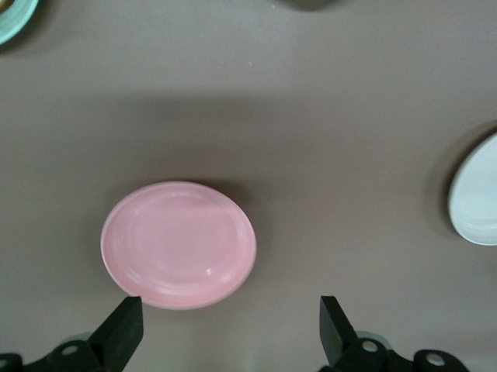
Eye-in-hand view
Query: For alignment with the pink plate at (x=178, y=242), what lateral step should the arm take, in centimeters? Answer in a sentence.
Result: Laterally, the pink plate at (x=178, y=242) lies away from the gripper tips by 8.9 centimeters left.
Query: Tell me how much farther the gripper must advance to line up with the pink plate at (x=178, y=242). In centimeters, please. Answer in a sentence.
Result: The axial distance from the jaws to the pink plate at (x=178, y=242) is 24.7 centimeters.
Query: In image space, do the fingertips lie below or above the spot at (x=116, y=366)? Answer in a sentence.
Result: In the image, the fingertips are above the spot at (x=116, y=366).
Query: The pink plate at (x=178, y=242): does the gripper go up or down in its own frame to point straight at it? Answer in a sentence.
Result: For pointing at the pink plate at (x=178, y=242), the required vertical shift in the end effector's frame is down.
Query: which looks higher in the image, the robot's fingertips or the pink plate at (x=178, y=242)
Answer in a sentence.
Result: In the image, the pink plate at (x=178, y=242) appears higher than the robot's fingertips.
